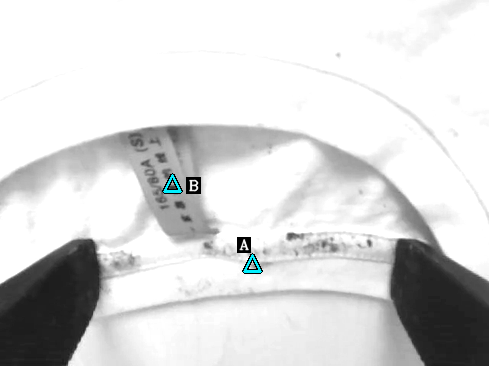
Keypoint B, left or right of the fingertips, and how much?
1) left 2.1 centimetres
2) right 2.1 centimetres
1
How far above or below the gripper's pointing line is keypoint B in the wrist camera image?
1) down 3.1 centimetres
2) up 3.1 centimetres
2
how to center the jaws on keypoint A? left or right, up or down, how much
Right 0.1 centimetres, up 0.3 centimetres.
